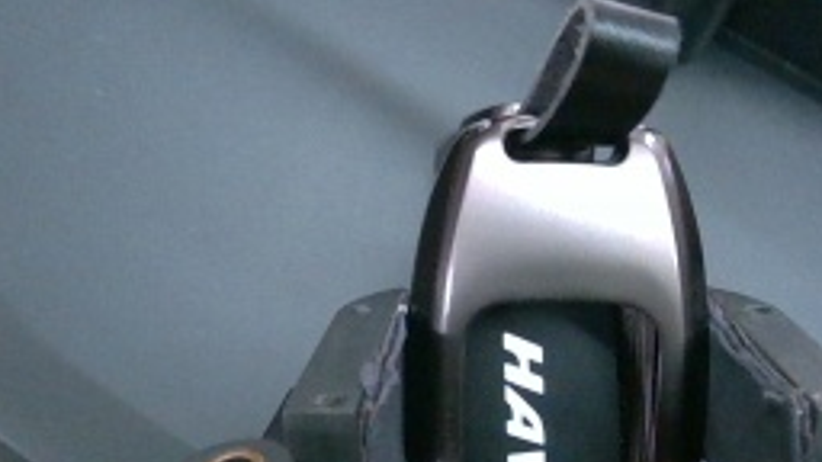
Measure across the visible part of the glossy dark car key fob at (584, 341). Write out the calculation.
Actual size: about 3.8 cm
Edges: (409, 341), (704, 341)
Size in pixels = 704 - 409 = 295 px
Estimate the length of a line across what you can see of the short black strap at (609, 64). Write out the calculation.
Actual size: about 1.8 cm
Edges: (568, 147), (637, 10)
Size in pixels = sqrt((637 - 568)^2 + (147 - 10)^2) = 153 px
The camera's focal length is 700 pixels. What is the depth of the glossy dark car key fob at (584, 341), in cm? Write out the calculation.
Distance = focal length * actual size / size in pixels = 700 * 3.8 / 295 = 9.0 cm
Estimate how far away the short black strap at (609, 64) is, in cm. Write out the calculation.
Distance = focal length * actual size / size in pixels = 700 * 1.8 / 153 = 8.2 cm
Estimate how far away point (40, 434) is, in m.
0.129
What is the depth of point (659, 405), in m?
0.088
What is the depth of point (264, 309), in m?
0.137
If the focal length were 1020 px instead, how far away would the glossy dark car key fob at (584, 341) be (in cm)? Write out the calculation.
Distance = focal length * actual size / size in pixels = 1020 * 3.8 / 295 = 13.1 cm
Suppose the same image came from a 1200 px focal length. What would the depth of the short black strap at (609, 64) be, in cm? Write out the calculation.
Distance = focal length * actual size / size in pixels = 1200 * 1.8 / 153 = 14.1 cm
